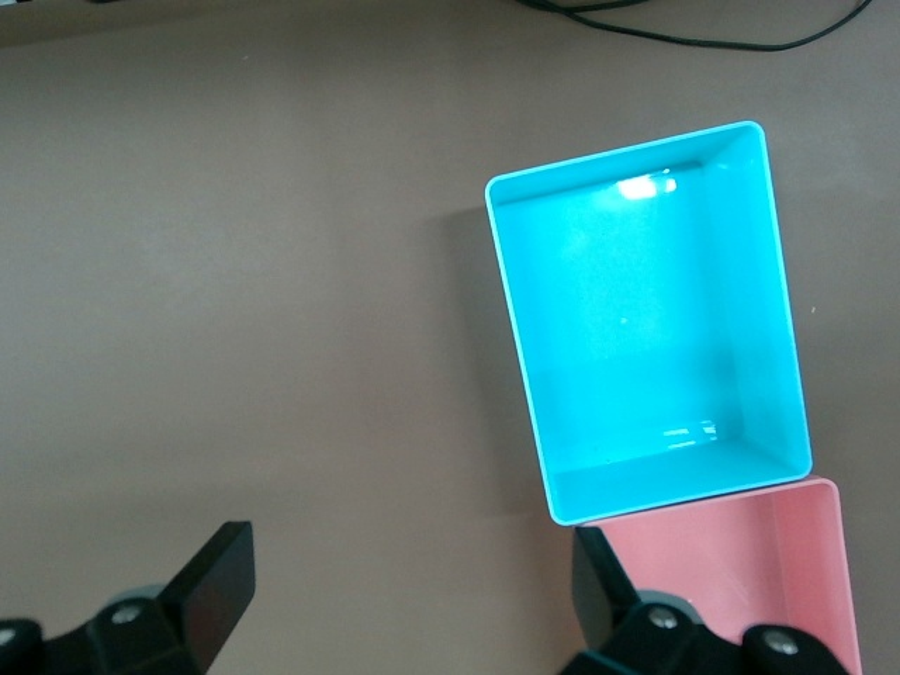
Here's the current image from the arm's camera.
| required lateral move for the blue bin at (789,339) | right |
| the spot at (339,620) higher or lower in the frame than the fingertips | lower |
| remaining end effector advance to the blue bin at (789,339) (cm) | 31.1 |
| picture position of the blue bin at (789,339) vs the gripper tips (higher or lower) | higher |
